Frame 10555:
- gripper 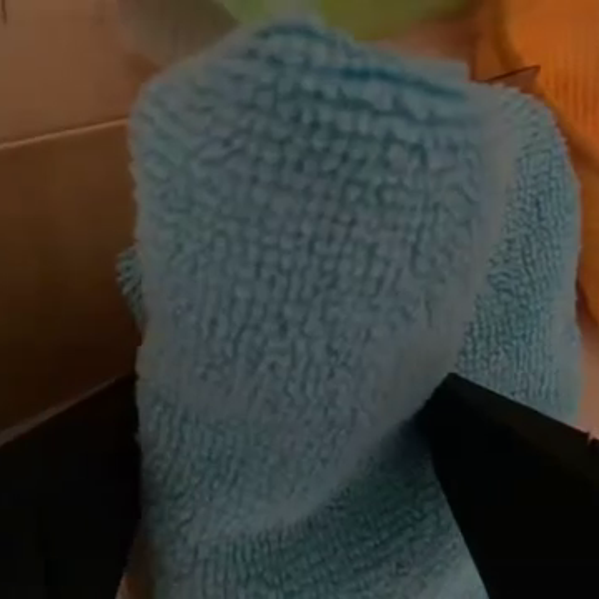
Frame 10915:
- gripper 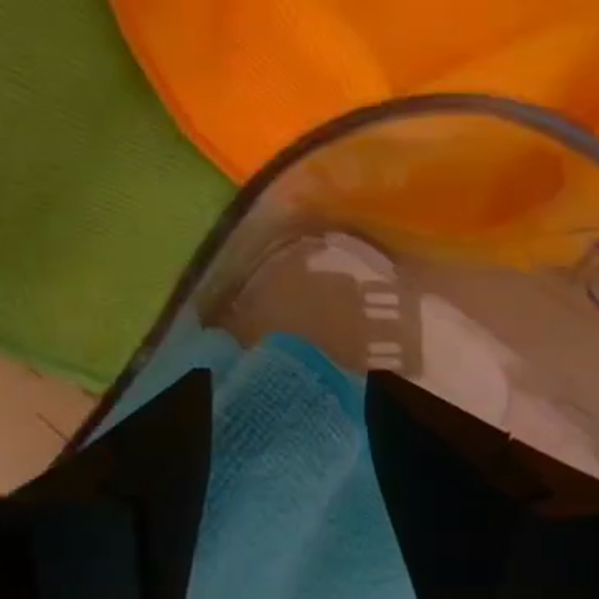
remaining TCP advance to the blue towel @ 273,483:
8 mm.
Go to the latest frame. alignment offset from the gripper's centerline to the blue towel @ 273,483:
Left 5 mm / down 27 mm.
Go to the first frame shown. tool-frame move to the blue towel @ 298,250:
Left 4 mm / up 38 mm / back 29 mm.
